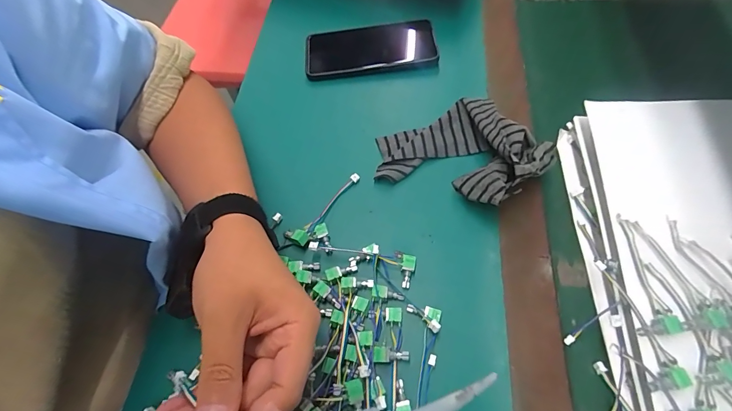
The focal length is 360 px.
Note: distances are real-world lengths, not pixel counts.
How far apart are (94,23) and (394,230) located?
292 mm

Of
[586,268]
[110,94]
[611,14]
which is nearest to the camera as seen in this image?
[110,94]

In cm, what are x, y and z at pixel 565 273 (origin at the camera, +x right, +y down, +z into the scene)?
(18.3, 6.2, 33.2)

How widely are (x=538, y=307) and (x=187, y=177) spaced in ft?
1.09

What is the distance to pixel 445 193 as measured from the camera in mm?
361

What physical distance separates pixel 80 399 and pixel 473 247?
34.6 centimetres

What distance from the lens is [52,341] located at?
0.25 metres

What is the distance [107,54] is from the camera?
28.8 cm

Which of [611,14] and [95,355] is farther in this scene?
[611,14]

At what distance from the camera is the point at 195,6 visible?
0.91m

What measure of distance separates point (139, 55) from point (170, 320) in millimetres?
236

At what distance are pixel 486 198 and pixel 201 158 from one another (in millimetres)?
266

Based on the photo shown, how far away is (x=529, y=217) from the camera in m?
0.34

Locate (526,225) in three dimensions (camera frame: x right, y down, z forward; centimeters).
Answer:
(15.0, 1.9, 34.0)

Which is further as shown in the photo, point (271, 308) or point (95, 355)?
point (95, 355)

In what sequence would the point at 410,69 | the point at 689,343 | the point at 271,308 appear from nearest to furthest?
the point at 271,308 → the point at 689,343 → the point at 410,69

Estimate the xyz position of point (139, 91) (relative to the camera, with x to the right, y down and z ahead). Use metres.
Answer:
(-0.205, -0.103, 0.331)

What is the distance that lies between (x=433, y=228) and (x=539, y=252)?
97mm

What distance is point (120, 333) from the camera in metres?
0.31

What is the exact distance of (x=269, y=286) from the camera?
226 mm

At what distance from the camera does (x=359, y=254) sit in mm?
330

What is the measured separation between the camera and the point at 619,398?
273 millimetres

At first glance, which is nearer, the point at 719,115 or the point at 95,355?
the point at 95,355
